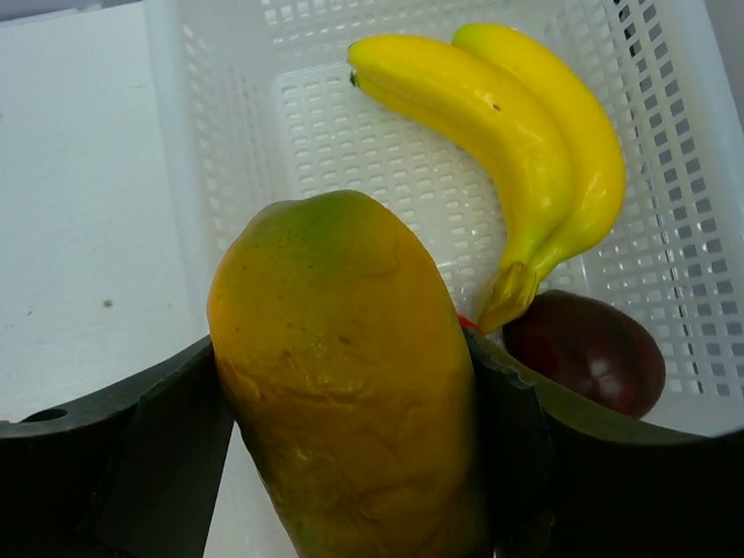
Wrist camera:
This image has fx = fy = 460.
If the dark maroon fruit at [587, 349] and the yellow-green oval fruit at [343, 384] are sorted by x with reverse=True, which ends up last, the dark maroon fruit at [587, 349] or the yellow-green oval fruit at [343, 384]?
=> the yellow-green oval fruit
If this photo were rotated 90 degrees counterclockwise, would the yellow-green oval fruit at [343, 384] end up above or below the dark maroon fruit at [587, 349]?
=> below
